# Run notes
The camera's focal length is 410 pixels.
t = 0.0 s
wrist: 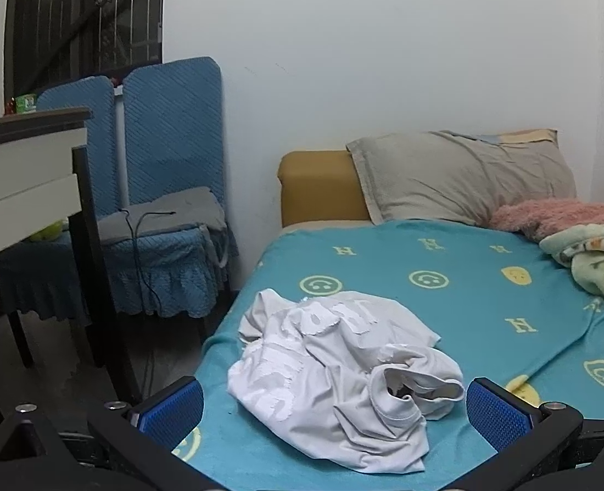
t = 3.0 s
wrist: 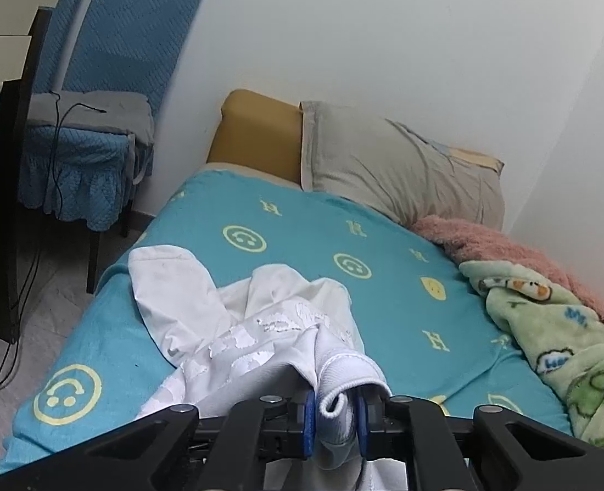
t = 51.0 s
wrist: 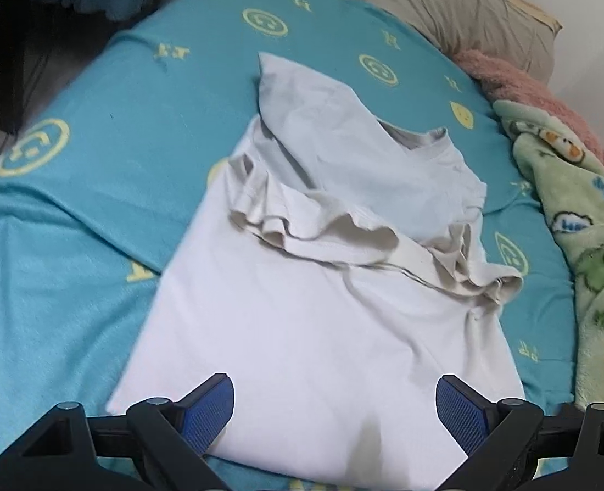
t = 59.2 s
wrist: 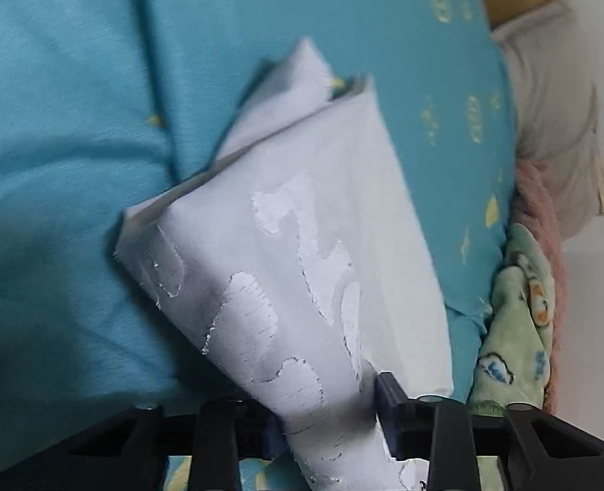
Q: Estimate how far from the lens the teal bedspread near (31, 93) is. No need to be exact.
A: 0.10 m
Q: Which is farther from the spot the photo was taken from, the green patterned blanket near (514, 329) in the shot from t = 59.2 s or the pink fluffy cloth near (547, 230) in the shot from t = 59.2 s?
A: the pink fluffy cloth
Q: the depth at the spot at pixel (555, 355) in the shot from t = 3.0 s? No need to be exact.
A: 0.63 m
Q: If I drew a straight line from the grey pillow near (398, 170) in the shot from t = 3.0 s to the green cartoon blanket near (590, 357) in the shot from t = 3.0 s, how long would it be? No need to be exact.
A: 0.69 m
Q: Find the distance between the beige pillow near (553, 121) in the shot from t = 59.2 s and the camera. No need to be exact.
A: 0.83 m
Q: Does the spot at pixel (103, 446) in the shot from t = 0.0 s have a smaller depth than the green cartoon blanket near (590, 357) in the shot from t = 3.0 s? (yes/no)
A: yes
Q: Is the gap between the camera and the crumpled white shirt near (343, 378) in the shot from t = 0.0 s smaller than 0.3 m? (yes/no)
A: no
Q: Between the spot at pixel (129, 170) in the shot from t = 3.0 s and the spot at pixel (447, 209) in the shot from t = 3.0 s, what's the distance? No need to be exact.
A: 0.86 m
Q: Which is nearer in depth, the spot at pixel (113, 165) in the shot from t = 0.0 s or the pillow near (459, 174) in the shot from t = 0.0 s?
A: the pillow near (459, 174) in the shot from t = 0.0 s
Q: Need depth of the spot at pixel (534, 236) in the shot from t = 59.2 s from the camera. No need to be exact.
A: 0.80 m
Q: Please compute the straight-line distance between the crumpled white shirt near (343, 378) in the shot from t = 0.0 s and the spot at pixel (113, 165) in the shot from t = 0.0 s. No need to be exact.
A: 1.28 m
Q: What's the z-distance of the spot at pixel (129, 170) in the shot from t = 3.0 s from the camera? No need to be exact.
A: 0.95 m
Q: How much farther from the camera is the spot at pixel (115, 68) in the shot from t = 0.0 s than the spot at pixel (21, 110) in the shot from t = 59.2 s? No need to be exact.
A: 1.31 m
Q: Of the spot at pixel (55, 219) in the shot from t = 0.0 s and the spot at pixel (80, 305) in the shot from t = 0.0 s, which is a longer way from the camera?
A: the spot at pixel (80, 305) in the shot from t = 0.0 s
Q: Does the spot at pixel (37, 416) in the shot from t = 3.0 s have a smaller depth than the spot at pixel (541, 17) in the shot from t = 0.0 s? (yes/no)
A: yes
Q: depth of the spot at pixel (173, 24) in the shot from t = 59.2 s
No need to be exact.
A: 0.14 m
